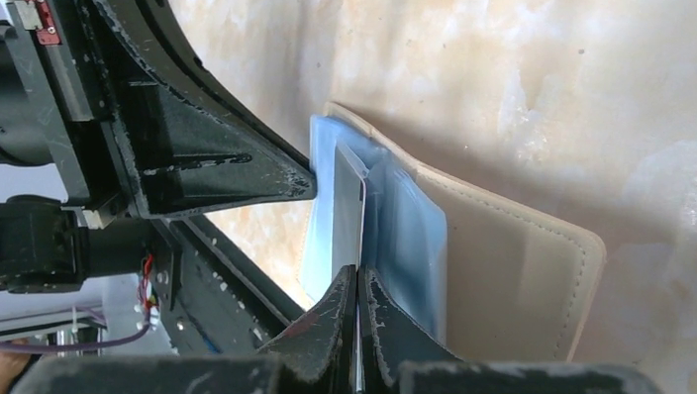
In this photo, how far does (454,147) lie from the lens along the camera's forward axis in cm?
15.8

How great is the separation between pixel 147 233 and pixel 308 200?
30.6cm

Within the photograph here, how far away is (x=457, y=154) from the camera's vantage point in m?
0.16

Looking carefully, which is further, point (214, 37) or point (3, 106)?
point (214, 37)

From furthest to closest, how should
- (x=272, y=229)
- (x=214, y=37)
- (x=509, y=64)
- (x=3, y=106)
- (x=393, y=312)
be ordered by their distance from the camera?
(x=214, y=37)
(x=272, y=229)
(x=3, y=106)
(x=509, y=64)
(x=393, y=312)

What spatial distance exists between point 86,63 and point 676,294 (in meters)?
0.21

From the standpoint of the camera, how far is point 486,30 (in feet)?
0.48

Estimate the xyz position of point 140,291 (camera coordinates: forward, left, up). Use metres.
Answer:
(0.466, 0.223, -0.102)

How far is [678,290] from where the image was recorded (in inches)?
4.01

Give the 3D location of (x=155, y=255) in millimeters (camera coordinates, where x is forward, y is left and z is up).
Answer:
(461, 203, -63)

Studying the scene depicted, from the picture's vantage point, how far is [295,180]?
0.21 m

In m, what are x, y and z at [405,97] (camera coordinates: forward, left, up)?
(0.178, -0.024, 0.041)

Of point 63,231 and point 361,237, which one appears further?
point 63,231

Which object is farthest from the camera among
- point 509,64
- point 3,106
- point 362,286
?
point 3,106

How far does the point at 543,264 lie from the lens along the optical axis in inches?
4.97

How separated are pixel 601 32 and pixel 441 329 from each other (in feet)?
0.35

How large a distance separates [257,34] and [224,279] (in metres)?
0.18

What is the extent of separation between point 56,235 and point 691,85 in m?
0.47

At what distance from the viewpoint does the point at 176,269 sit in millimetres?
416

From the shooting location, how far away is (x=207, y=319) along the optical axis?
0.37m

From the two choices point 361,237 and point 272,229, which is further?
point 272,229

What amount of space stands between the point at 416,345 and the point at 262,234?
21.8 centimetres

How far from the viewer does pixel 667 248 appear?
104 mm
